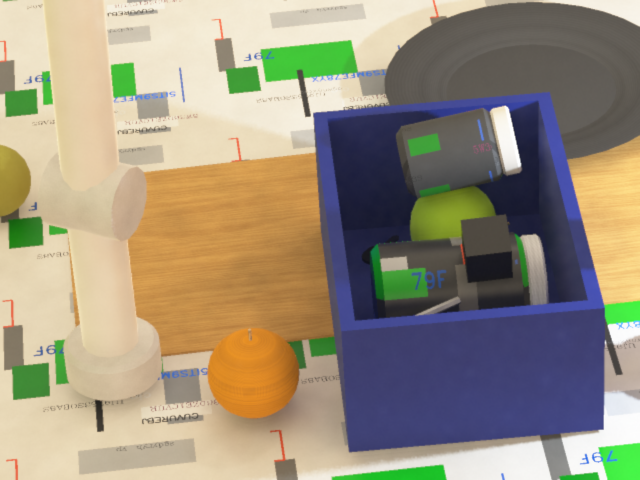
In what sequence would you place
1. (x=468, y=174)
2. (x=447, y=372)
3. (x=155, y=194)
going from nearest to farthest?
(x=447, y=372)
(x=468, y=174)
(x=155, y=194)

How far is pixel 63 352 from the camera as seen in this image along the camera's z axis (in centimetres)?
230.0

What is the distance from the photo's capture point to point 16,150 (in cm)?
254.4

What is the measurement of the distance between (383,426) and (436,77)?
519 mm

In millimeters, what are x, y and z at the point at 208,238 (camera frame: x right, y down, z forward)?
(-96, -1, 2414)

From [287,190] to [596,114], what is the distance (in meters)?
0.294

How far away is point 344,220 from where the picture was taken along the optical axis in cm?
240.1

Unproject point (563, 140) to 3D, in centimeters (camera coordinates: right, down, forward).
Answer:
(21.7, -8.9, 248.9)

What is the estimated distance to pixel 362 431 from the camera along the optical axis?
216.4cm

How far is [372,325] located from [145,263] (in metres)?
0.342

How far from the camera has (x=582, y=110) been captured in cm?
253.5

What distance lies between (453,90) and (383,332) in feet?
1.688

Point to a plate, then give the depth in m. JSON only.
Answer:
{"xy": [531, 61], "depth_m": 2.605}

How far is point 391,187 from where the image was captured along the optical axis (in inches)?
93.85

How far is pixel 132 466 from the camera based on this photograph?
217.9 centimetres

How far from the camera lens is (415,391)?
2144mm

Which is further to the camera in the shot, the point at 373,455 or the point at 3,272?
the point at 3,272

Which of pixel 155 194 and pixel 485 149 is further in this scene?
pixel 155 194
